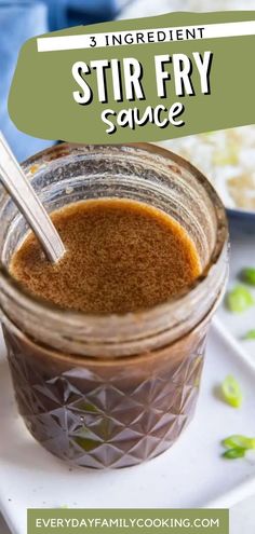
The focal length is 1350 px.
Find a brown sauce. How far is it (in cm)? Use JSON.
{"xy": [109, 259], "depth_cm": 45.0}
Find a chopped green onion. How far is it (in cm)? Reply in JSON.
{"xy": [231, 392], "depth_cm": 49.2}
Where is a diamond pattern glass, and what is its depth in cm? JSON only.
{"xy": [106, 401], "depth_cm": 43.6}
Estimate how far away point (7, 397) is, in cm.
48.9
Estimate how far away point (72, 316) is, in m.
0.401
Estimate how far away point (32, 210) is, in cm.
43.0
